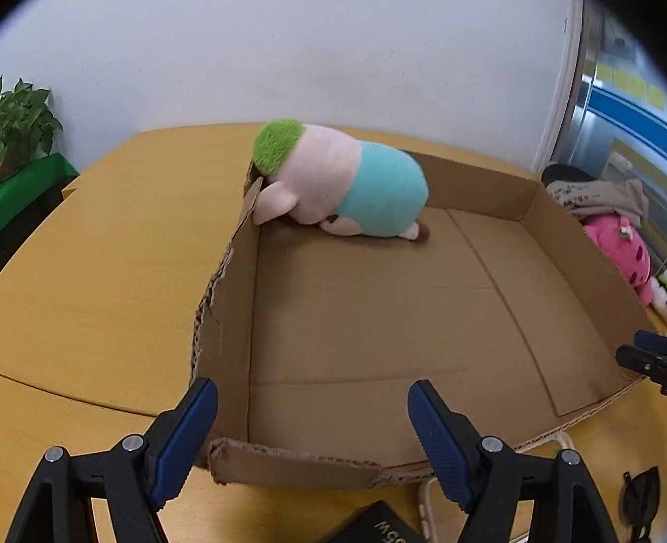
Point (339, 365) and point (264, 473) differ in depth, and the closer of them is point (264, 473).
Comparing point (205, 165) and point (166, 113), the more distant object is point (166, 113).
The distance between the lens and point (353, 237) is 33 centimetres.
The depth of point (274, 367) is 20 centimetres.
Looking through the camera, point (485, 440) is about 7 centimetres away.
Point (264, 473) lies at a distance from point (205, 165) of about 51 centimetres.
